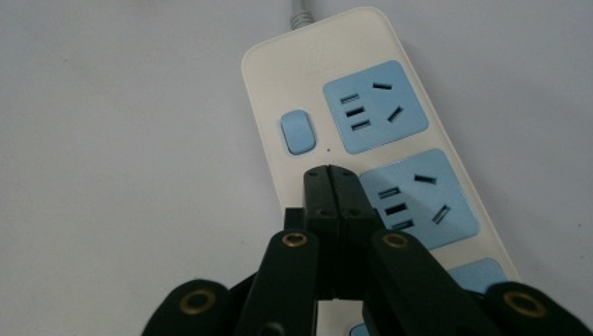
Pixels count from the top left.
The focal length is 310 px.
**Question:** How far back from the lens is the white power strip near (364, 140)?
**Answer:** 11.9 cm.

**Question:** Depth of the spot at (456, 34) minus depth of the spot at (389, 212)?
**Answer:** 4.7 cm.

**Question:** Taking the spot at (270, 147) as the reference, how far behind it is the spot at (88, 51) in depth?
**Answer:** 6.8 cm.

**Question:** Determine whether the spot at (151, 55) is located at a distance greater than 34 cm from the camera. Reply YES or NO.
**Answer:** NO.

